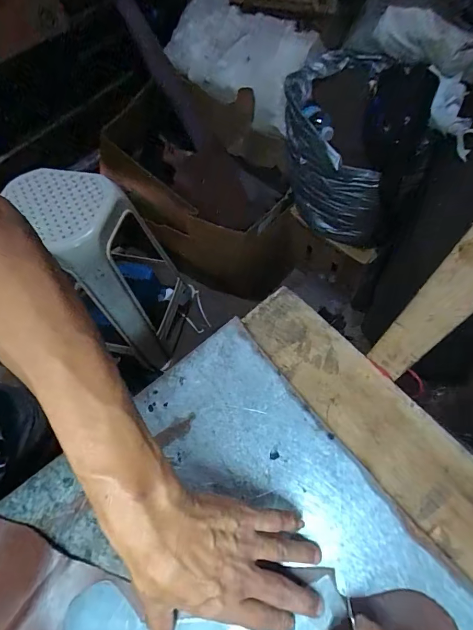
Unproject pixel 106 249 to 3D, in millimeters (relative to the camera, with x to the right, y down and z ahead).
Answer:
(-328, -166, 943)

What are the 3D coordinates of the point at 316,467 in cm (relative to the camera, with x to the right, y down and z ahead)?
(7.6, 14.4, 35.0)

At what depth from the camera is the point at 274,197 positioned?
4.751 ft

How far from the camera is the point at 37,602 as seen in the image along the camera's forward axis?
0.310 metres

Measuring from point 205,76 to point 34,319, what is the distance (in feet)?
5.216

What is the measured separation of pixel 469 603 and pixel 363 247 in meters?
1.051

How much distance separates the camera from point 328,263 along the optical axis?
132.3 centimetres

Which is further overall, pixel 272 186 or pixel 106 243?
pixel 272 186

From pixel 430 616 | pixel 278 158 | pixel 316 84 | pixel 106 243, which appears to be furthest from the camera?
pixel 278 158

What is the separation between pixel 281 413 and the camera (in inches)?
14.60

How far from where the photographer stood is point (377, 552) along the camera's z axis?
32.0 centimetres

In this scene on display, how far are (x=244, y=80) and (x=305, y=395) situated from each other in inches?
57.47

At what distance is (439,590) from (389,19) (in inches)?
45.02

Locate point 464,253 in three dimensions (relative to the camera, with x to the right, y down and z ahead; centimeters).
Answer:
(14.9, -4.0, 24.2)

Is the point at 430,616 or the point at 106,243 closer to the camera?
the point at 430,616

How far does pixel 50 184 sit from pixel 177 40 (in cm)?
87.9

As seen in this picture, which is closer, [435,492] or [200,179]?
[435,492]

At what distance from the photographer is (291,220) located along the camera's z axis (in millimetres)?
1291

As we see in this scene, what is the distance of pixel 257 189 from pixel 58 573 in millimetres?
1377

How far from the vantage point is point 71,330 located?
24.8cm

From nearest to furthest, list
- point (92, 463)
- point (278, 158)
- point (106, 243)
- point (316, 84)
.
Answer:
point (92, 463) < point (106, 243) < point (316, 84) < point (278, 158)

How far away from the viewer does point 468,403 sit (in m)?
1.252

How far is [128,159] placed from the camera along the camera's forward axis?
4.291 feet
